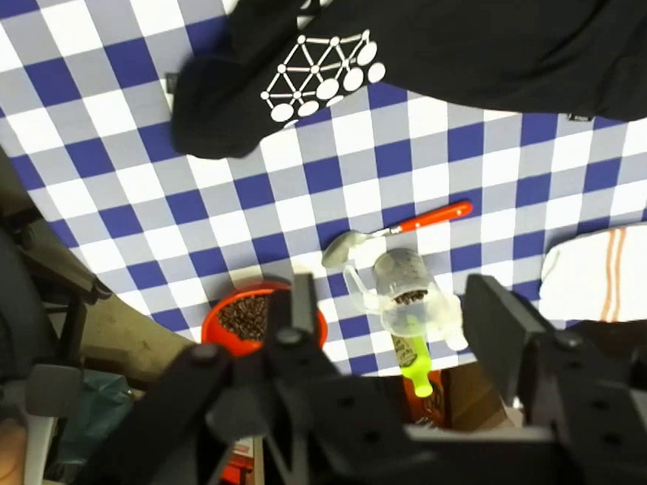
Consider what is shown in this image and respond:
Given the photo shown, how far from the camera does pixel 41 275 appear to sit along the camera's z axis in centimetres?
142.9

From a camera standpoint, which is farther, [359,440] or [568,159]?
[568,159]

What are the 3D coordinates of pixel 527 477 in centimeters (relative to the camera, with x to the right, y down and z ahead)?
(3.3, 3.8, 9.0)

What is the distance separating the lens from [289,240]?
2.146 feet

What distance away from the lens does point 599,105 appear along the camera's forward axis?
55.5cm

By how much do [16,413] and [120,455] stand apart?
1.086m

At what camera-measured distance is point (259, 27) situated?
1.554 feet

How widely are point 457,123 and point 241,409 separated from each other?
1.695ft

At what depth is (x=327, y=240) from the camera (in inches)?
26.02

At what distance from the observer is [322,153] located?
1.924 ft

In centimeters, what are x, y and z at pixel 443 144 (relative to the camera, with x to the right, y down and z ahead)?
(12.8, -10.6, 59.2)

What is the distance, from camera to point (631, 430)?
9.4cm

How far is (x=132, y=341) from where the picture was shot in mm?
1886

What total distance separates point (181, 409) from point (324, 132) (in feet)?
1.630

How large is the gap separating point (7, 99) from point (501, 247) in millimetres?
573

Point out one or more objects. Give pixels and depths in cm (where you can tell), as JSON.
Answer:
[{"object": "white towel", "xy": [616, 272]}, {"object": "red-handled spoon", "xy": [434, 217], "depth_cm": 63.3}]

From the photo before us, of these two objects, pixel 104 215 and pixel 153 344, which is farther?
pixel 153 344

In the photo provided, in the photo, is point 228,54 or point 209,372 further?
point 228,54
